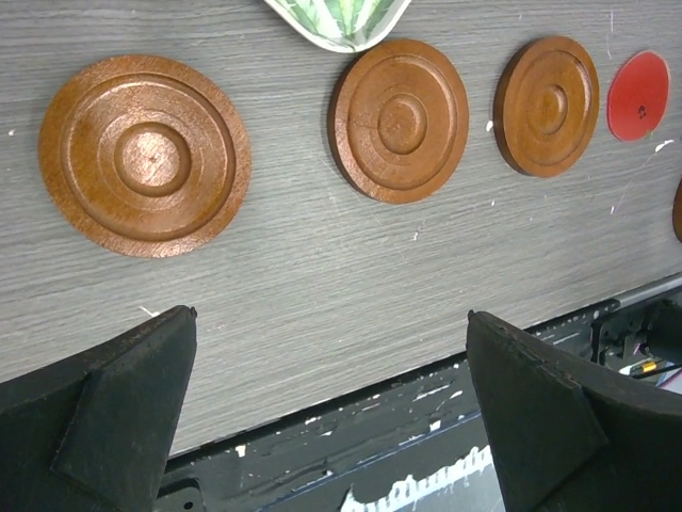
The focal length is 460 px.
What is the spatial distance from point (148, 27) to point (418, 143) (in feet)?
0.606

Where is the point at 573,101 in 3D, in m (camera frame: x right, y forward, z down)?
(0.195, 0.384, -0.129)

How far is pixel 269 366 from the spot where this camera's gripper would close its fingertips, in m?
0.193

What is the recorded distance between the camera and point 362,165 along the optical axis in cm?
31.2

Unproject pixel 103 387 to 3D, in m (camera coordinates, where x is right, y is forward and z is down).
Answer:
(-0.046, 0.089, 0.026)

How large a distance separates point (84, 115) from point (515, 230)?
33.3 cm

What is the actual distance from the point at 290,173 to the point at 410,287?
13.5 cm

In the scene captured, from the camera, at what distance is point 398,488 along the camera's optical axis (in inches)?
16.12

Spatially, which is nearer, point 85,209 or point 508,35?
point 85,209

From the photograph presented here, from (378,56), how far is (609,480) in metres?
0.278

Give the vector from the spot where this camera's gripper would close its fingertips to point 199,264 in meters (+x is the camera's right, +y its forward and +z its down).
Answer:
(-0.085, 0.138, -0.014)

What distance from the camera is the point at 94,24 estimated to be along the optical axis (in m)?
0.234

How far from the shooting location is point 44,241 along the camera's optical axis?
24.7 cm

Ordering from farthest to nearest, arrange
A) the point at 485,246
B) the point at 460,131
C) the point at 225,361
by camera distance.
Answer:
1. the point at 485,246
2. the point at 460,131
3. the point at 225,361

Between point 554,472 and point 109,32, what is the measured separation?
0.889 feet

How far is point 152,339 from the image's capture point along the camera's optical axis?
0.113 metres

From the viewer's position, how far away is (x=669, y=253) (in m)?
0.517

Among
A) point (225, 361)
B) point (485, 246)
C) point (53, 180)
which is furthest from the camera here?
point (485, 246)

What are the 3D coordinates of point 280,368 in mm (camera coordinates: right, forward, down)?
(-43, 331, 81)

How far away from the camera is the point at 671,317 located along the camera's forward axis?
0.492m

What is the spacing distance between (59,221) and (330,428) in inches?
9.52

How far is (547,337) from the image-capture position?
1.492 ft

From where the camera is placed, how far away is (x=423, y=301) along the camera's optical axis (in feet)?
1.230

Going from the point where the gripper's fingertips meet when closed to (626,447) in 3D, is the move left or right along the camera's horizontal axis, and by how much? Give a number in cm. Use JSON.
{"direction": "right", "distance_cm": 4.5}

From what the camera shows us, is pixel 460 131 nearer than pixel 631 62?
Yes

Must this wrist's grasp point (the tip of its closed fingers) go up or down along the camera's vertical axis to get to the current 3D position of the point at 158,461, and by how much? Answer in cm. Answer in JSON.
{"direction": "down", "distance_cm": 3.4}
